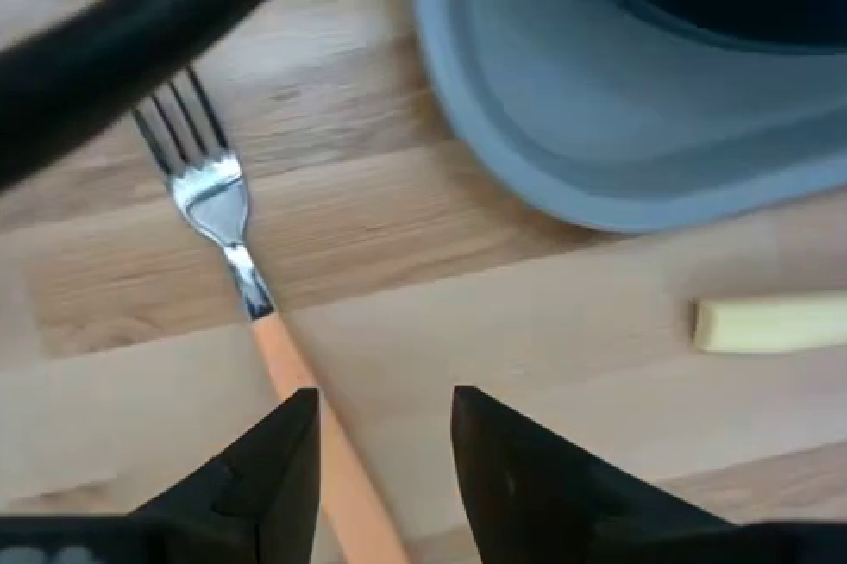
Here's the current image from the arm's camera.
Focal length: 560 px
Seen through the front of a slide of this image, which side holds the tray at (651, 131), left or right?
right
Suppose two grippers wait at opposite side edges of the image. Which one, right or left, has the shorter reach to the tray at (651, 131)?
right
